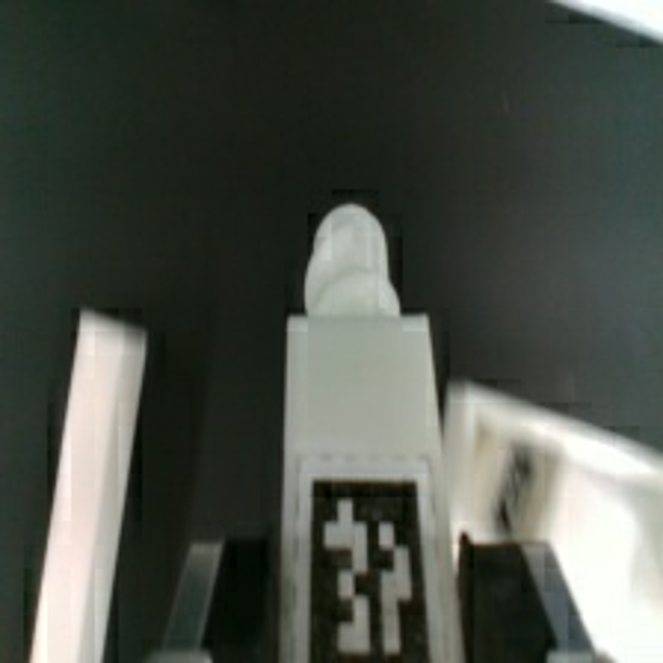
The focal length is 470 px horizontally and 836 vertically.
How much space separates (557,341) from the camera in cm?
25.2

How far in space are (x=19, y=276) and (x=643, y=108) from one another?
1.108 feet

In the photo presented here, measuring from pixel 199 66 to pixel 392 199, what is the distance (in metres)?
0.109

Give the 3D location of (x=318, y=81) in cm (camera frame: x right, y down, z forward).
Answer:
(-1.0, -7.4, 25.1)

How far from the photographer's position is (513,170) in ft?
0.839

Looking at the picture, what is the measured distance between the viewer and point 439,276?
0.818 feet

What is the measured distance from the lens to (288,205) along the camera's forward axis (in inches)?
9.70

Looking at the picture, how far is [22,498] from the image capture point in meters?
0.229

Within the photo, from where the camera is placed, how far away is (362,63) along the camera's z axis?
253mm

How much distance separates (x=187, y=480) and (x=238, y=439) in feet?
0.089

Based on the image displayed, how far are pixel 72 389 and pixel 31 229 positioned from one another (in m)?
0.051

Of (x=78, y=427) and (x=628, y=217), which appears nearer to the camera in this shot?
(x=78, y=427)

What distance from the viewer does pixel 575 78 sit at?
261mm

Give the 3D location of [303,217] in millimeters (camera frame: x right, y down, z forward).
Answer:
(-17, -32, 246)

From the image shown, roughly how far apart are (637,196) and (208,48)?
0.239m

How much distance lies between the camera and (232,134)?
247mm

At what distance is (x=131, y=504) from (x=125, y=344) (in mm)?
45

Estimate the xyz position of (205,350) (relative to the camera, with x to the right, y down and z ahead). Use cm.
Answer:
(-6.7, 0.7, 23.9)

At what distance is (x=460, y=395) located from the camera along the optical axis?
0.803 feet
